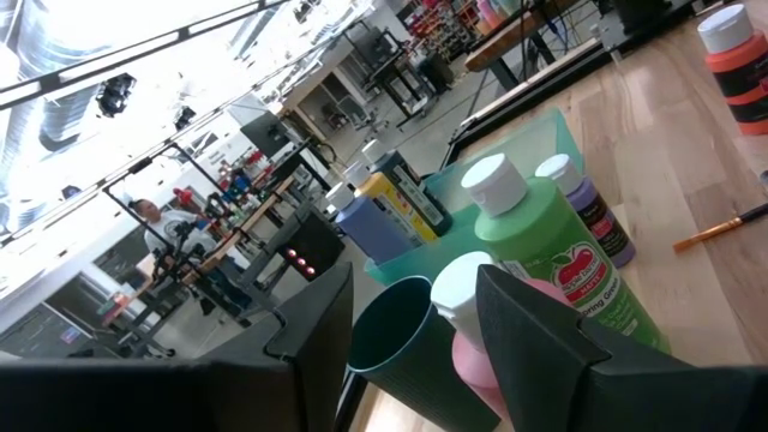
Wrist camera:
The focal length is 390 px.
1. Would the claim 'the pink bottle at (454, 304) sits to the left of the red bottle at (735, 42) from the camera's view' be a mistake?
No.
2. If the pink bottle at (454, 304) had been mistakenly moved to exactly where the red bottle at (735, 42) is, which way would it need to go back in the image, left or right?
Left.
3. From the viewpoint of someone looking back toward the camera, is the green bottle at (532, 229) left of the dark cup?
Yes.
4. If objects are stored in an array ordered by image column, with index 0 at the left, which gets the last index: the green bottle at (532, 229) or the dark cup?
The green bottle.
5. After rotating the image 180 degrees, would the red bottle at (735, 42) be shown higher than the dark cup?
No.
